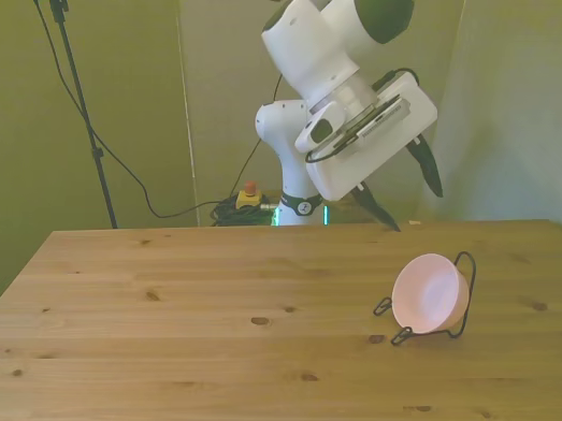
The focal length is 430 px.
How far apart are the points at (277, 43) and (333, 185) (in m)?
0.20
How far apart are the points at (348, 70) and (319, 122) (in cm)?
7.5
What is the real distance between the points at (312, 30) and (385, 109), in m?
0.15
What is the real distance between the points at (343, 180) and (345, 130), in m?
0.07
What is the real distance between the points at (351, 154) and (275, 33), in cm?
19.0
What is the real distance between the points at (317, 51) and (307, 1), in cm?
6.7
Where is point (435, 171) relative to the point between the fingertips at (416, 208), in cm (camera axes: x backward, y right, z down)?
2.0, 2.0, -5.3
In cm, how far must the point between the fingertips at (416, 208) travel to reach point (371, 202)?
7.7
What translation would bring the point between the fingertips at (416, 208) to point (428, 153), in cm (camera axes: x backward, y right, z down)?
2.6, 0.6, -7.8
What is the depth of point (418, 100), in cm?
59.5
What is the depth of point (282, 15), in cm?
54.8
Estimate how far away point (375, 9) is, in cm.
56.0
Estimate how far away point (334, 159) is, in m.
0.60
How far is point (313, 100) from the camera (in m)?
0.58
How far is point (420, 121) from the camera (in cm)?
60.0
